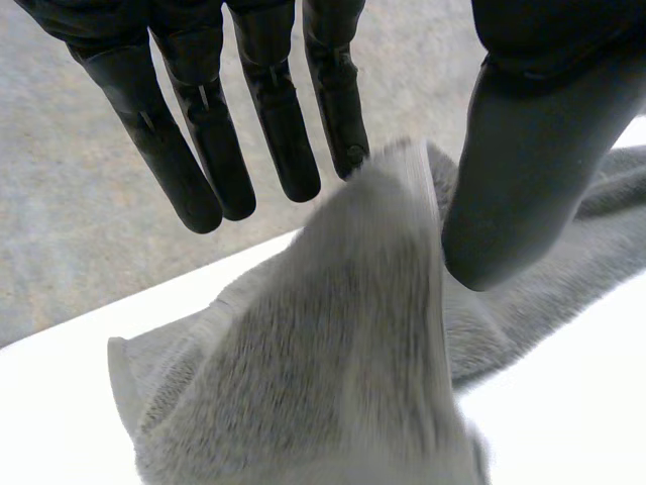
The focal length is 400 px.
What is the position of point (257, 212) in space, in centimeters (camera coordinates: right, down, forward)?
(-11.5, -5.8, 69.2)

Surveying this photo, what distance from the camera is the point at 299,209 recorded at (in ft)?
2.37

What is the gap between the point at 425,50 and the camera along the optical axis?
79.5 cm

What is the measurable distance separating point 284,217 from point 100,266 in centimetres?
30.3

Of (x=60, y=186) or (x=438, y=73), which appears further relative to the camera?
(x=438, y=73)

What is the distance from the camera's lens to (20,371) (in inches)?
17.95

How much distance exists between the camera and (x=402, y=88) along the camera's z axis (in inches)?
30.86

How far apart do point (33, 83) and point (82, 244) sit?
0.23 meters

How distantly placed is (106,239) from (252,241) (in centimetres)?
22.7

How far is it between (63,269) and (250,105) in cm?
38.6

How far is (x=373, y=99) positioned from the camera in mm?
760

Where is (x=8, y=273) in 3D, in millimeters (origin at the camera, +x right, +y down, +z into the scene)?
(-442, 38, 550)

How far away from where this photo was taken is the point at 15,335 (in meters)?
0.56

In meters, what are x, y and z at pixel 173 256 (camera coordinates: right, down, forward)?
(-0.244, 0.017, 0.641)

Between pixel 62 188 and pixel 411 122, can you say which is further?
pixel 411 122

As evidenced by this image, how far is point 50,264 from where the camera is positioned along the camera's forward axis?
570 mm

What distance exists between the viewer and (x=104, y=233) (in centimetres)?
59.5

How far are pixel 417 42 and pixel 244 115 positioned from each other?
15.32 inches

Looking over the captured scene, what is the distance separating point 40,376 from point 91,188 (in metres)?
0.28

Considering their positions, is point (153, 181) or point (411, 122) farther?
point (411, 122)

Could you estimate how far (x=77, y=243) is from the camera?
1.907 feet
